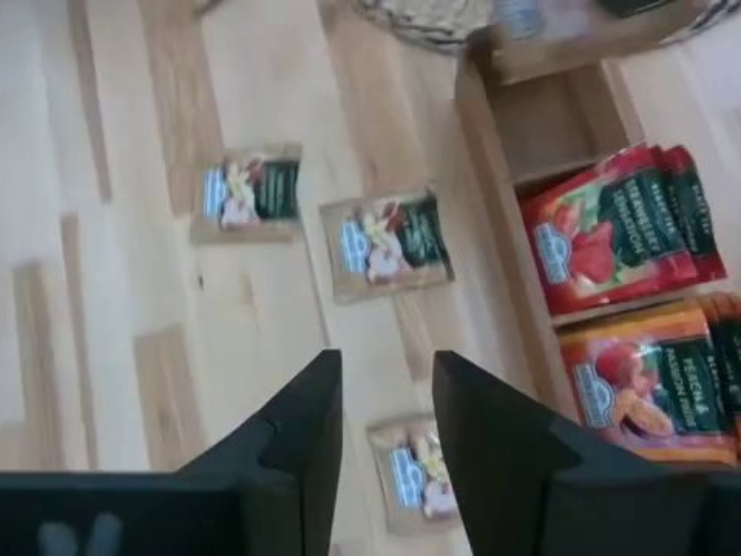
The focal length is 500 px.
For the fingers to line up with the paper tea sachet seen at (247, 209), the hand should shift 7.3 cm left.
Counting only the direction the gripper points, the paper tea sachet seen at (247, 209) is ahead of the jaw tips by 23.6 cm.
